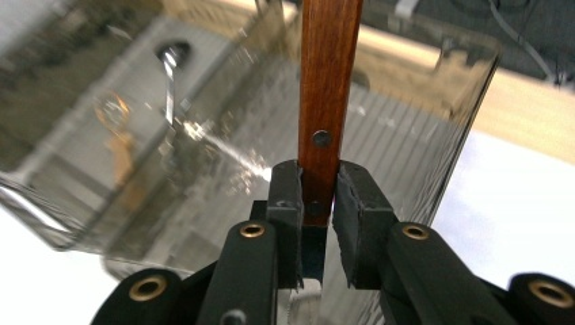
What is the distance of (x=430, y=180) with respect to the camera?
22.4cm

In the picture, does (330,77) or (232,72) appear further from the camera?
(232,72)

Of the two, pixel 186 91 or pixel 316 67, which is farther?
pixel 186 91

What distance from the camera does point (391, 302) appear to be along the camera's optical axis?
6.9 cm

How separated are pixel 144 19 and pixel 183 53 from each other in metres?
0.09

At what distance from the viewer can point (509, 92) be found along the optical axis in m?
0.28

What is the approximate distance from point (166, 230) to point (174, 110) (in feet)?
0.41

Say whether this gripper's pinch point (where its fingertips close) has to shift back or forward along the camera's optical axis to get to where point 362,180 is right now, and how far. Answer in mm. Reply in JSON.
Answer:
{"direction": "back", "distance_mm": 25}

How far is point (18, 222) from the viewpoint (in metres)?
0.27

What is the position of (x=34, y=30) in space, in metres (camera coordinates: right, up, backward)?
(-0.321, 0.168, -0.373)

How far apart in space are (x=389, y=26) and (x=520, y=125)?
148mm

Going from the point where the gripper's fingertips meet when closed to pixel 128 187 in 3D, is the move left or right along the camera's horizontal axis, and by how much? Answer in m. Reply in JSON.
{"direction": "left", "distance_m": 0.112}

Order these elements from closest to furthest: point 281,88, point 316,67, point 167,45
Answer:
point 316,67 → point 281,88 → point 167,45

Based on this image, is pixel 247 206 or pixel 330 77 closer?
pixel 330 77

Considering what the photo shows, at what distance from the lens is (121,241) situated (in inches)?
8.34

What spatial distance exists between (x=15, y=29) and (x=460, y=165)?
0.53 m

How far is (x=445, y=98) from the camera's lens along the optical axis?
0.888ft

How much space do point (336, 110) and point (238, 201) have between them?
0.19 m

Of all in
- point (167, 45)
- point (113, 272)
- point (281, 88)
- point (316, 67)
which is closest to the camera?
point (316, 67)

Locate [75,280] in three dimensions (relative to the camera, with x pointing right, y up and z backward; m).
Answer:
(-0.175, -0.098, -0.242)

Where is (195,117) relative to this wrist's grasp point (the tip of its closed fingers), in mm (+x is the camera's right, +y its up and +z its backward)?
(-80, 42, -117)

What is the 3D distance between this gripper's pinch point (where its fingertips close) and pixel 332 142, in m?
0.03

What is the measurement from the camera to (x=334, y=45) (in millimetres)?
75

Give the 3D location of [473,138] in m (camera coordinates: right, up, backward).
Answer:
(0.167, 0.021, -0.262)

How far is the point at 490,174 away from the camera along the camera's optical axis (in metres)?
0.25

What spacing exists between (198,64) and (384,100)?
20.3 cm

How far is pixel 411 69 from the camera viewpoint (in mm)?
272
